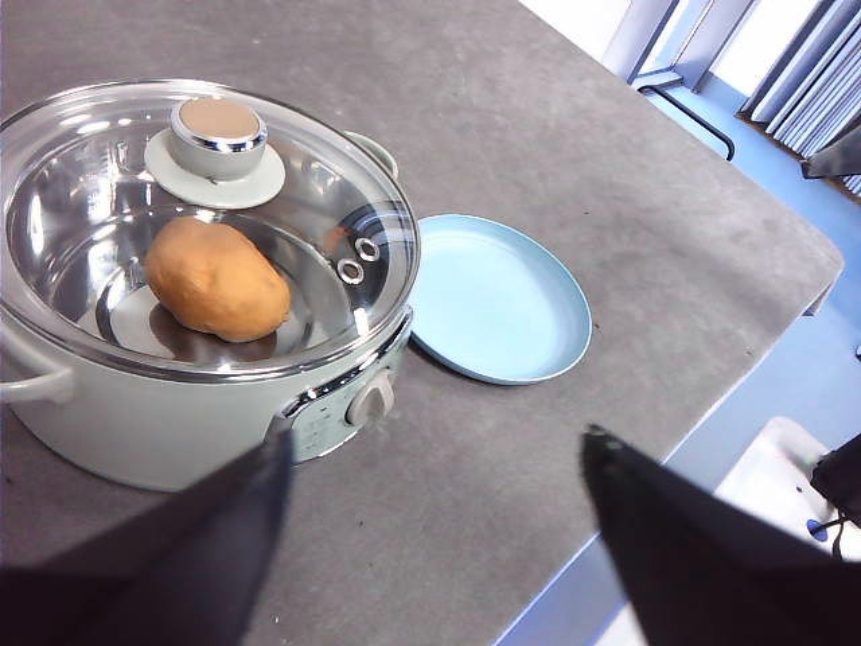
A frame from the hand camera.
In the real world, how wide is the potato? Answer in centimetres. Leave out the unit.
8.9
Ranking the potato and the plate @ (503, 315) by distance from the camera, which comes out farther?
plate
